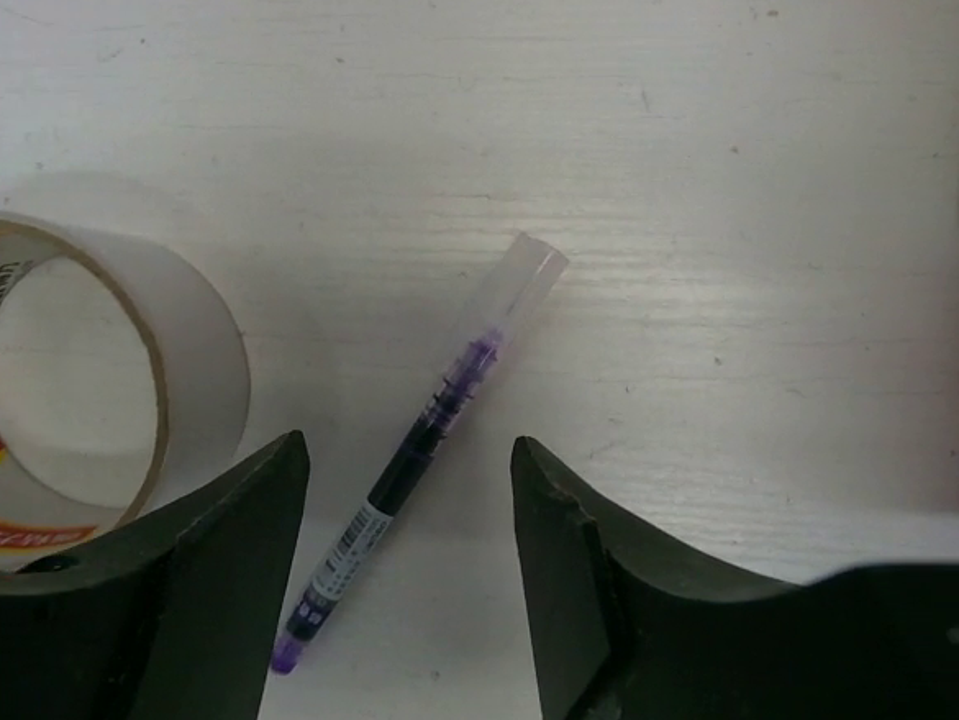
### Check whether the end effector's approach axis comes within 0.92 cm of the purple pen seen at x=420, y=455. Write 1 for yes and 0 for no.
0

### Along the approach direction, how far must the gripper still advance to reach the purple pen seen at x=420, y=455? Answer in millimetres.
approx. 12 mm

